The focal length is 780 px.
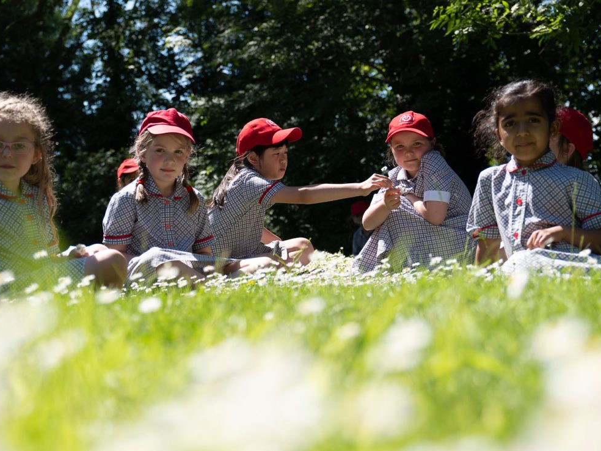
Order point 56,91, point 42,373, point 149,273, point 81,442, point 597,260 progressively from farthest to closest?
point 56,91
point 149,273
point 597,260
point 42,373
point 81,442

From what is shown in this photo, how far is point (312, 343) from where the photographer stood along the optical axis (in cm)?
202

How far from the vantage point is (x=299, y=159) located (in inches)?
629

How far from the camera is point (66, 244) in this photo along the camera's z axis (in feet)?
59.2

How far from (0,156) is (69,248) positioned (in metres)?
0.77

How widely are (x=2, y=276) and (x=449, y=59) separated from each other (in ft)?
43.8

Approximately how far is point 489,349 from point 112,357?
87 cm

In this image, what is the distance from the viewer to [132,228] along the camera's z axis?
6.23 metres

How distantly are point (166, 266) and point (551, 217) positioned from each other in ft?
8.29

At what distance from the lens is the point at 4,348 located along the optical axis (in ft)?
5.73

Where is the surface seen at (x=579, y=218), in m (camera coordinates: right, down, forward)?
(1.70, -0.04, 4.83)

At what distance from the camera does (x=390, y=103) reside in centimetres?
1640

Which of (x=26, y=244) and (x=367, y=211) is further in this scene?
(x=367, y=211)

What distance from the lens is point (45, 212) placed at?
5.32m

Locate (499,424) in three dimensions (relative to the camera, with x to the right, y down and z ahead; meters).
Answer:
(0.33, 0.33, 1.30)

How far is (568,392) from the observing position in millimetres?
1023

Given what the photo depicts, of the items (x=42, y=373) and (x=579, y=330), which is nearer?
(x=579, y=330)

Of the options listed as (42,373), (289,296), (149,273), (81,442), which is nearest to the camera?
(81,442)

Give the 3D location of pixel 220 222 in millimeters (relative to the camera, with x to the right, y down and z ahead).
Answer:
(-727, -31, 7065)

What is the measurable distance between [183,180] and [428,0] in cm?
920

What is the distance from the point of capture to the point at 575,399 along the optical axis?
1.01 meters

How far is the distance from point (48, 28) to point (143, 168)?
15.8 metres

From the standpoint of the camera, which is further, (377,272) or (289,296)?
(377,272)
